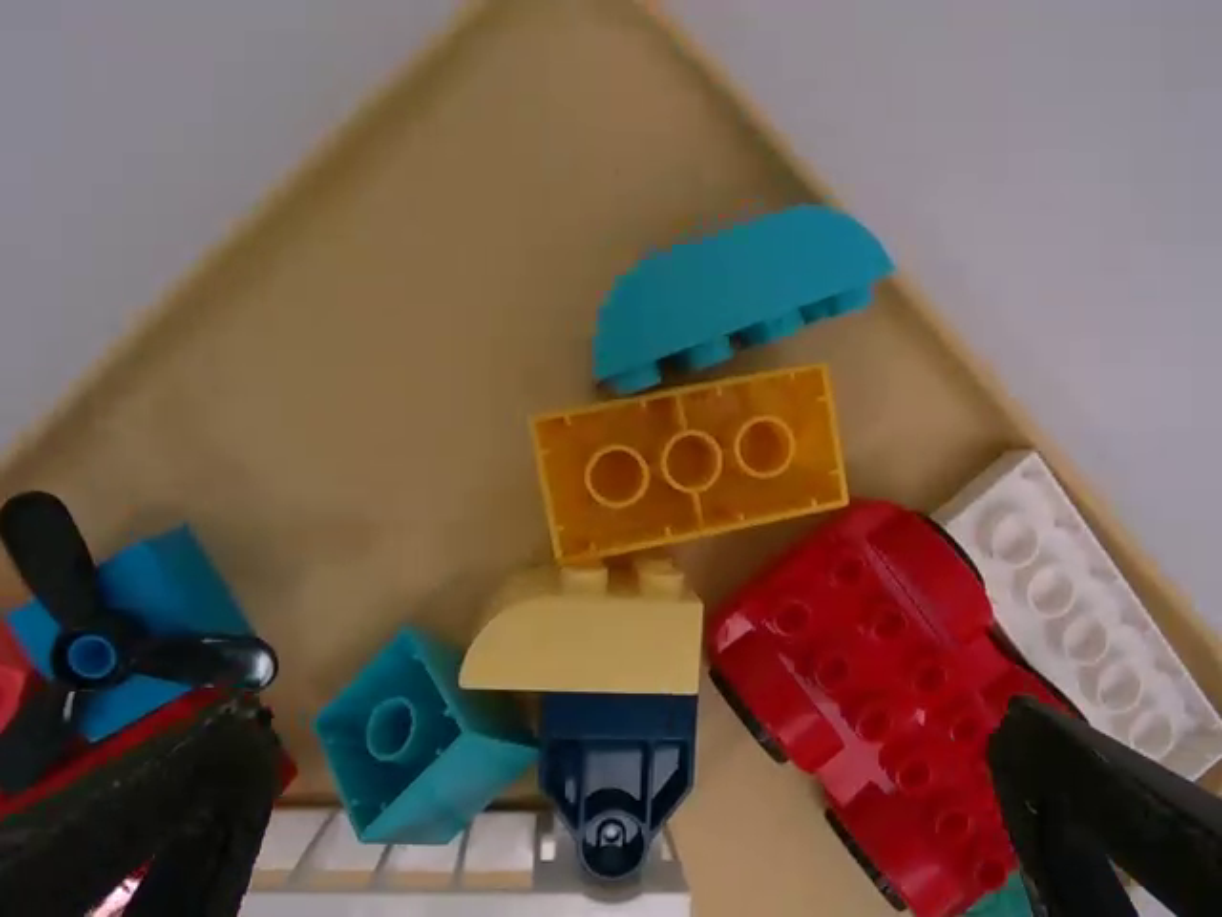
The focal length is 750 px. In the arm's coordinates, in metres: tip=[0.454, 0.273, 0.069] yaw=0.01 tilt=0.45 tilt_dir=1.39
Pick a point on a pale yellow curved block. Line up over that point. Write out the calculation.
Pale yellow curved block: at (583, 642)
Spot straight below the gripper: (604, 628)
Offset right in the image ≈ -0.004 m
Offset up in the image ≈ -0.003 m
Image right, in the arm's axes = (cos(yaw), sin(yaw)) = (cos(0.01), sin(0.01)) = (1.000, 0.010)
Image up, in the arm's axes = (-sin(yaw), cos(yaw)) = (-0.010, 1.000)
Move = offset right × image right + offset up × image up = -0.004 × (1.000, 0.010) + (-0.003) × (-0.010, 1.000) = (-0.004, -0.003) m
New position = tip + move = (0.454, 0.273) + (-0.004, -0.003) = (0.450, 0.270) m
Distance to move = √((-0.004)² + (-0.003)²) = 0.005 m
Lined up before moving (within 0.02 m)? 0.005 < 0.02, so yes
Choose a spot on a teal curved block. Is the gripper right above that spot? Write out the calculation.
Teal curved block: at (736, 293)
Spot straight below the gripper: (604, 628)
Offset right in the image ≈ 0.027 m
Offset up in the image ≈ 0.069 m
Image right, in the arm's axes = (cos(yaw), sin(yaw)) = (cos(0.01), sin(0.01)) = (1.000, 0.010)
Image up, in the arm's axes = (-sin(yaw), cos(yaw)) = (-0.010, 1.000)
Move = offset right × image right + offset up × image up = 0.027 × (1.000, 0.010) + 0.069 × (-0.010, 1.000) = (0.026, 0.069) m
New position = tip + move = (0.454, 0.273) + (0.026, 0.069) = (0.480, 0.342) m
Distance to move = √(0.026² + 0.069²) = 0.074 m
Lined up (within 0.02 m)? 0.074 ≥ 0.02, so no
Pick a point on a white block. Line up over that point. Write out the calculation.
White block: at (1077, 612)
Spot straight below the gripper: (604, 628)
Offset right in the image ≈ 0.117 m
Offset up in the image ≈ -0.003 m
Image right, in the arm's axes = (cos(yaw), sin(yaw)) = (cos(0.01), sin(0.01)) = (1.000, 0.010)
Image up, in the arm's axes = (-sin(yaw), cos(yaw)) = (-0.010, 1.000)
Move = offset right × image right + offset up × image up = 0.117 × (1.000, 0.010) + (-0.003) × (-0.010, 1.000) = (0.117, -0.002) m
New position = tip + move = (0.454, 0.273) + (0.117, -0.002) = (0.571, 0.271) m
Distance to move = √(0.117² + (-0.002)²) = 0.117 m
Lined up before moving (within 0.02 m)? 0.117 ≥ 0.02, so no
